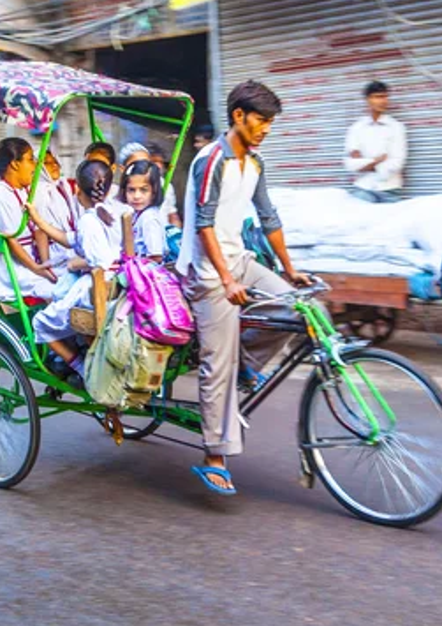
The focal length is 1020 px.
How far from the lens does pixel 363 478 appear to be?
4133mm

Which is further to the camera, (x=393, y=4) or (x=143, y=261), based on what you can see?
(x=393, y=4)

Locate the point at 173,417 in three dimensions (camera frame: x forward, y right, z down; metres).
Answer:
(4.50, -0.21, 0.46)

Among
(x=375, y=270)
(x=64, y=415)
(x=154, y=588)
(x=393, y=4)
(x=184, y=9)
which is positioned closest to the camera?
(x=154, y=588)

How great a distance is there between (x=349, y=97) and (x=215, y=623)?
699 cm

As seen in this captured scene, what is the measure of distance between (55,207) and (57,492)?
4.83 ft

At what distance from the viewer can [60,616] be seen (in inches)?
133

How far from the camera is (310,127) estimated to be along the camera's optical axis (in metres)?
9.80

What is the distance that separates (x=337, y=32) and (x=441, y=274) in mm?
3679

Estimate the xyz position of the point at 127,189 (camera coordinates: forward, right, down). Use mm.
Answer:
(4711, -435, -574)

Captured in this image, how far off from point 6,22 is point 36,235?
805 cm

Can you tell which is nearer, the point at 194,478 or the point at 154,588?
the point at 154,588

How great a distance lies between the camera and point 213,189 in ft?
13.5

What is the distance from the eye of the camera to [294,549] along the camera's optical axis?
152 inches

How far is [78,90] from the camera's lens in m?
4.54

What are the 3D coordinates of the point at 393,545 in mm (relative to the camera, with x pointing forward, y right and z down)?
(3865, 648, 873)

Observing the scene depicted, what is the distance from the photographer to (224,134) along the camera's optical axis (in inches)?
166

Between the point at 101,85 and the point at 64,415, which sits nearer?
the point at 101,85

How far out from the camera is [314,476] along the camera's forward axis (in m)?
4.26

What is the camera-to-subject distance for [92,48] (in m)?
12.4

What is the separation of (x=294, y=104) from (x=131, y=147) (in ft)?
15.9

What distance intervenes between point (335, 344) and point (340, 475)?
0.58m

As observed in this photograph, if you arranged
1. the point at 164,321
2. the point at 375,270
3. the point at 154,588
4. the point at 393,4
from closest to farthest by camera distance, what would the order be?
the point at 154,588, the point at 164,321, the point at 375,270, the point at 393,4
